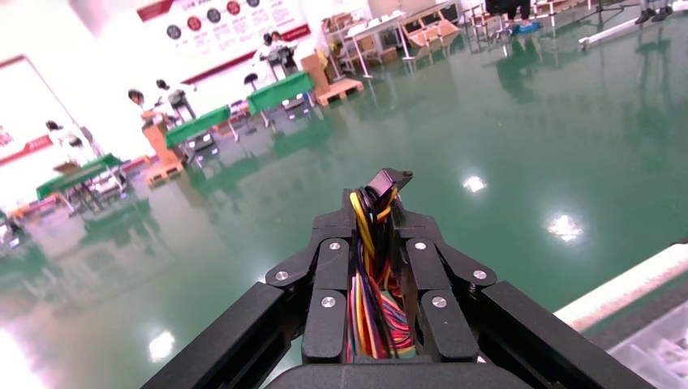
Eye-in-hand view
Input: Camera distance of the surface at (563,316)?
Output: Roughly 0.379 m.
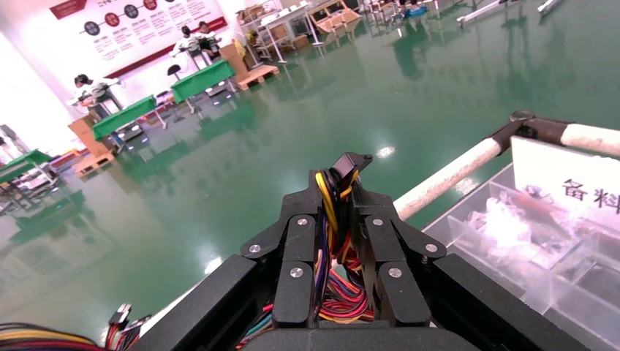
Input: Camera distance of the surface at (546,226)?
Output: Roughly 0.337 m.
